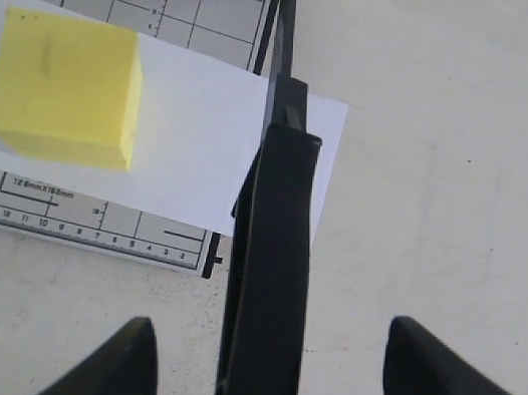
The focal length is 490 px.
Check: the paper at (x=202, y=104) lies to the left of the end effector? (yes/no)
yes
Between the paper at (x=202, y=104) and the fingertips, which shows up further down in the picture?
the fingertips
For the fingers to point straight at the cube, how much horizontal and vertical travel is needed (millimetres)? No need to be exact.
left 96 mm / up 46 mm
